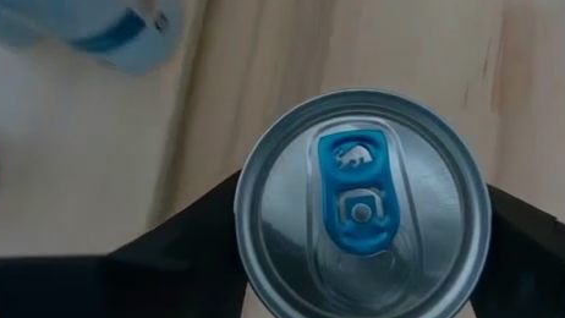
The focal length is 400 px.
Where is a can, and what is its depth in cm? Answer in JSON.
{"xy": [363, 201], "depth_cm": 7.9}
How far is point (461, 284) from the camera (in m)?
0.075
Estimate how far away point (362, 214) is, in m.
0.078
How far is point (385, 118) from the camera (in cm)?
8.4
